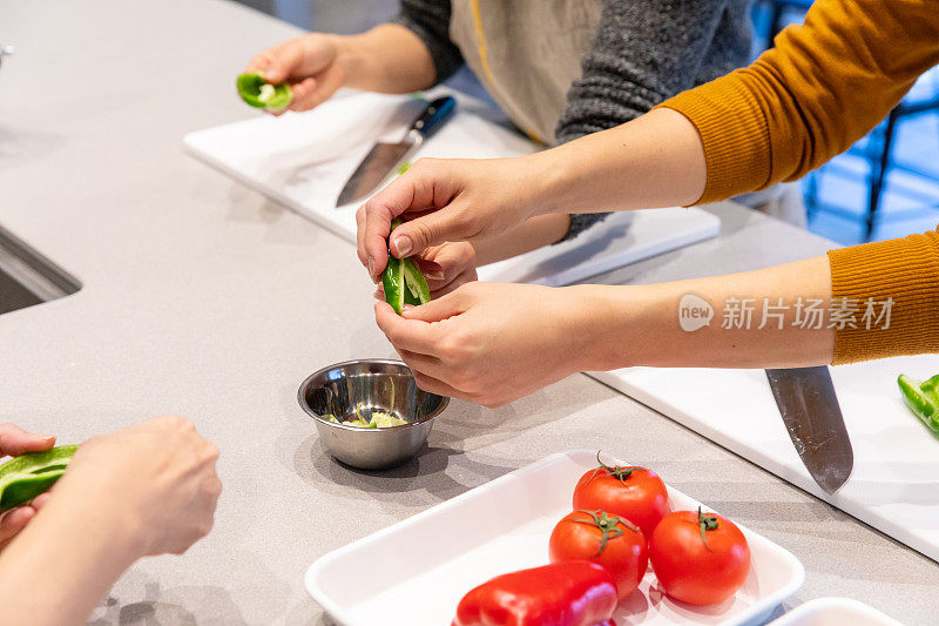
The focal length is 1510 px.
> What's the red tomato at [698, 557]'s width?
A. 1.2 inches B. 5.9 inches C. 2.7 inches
C.
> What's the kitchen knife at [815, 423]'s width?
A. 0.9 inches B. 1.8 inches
B.
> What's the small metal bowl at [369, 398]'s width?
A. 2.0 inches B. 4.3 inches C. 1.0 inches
B.
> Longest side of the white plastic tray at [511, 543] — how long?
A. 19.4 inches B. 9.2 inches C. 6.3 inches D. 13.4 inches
D.
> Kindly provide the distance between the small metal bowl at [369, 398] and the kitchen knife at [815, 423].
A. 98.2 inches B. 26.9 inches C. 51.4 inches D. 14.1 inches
D.
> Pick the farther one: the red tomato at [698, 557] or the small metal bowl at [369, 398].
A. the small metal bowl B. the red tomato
A.
